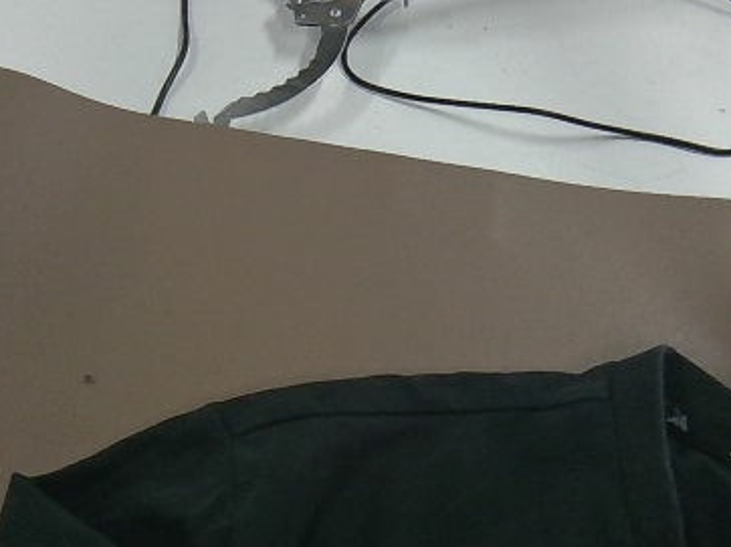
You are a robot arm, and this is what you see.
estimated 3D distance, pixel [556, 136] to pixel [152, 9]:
0.25 m
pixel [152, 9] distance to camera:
0.56 m
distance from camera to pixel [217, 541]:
0.25 m
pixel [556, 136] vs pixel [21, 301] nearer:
pixel [21, 301]
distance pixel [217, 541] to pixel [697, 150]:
0.38 m
